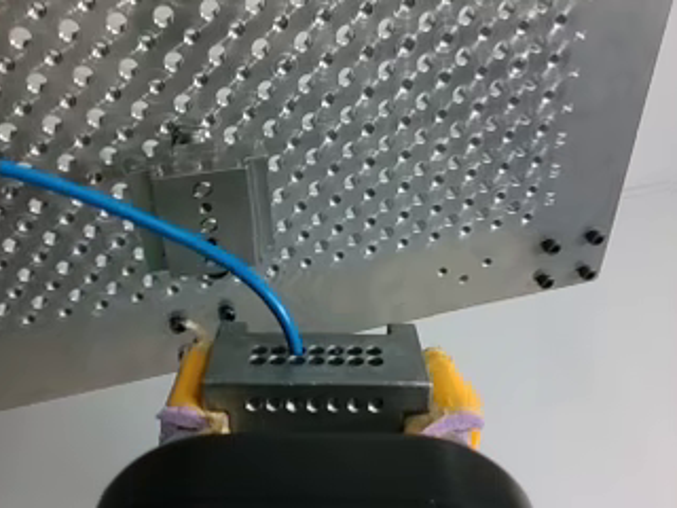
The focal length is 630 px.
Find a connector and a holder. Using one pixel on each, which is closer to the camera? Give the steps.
Connector: at (314, 367), depth ≈ 11.9 cm
Holder: at (231, 200), depth ≈ 20.5 cm
Depths: 11.9 < 20.5
Closer to the camera: connector
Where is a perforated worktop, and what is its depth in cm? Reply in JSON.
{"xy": [409, 117], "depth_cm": 33.1}
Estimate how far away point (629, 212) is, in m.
1.256
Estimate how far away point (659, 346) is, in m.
0.983
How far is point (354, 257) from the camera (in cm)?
38.2
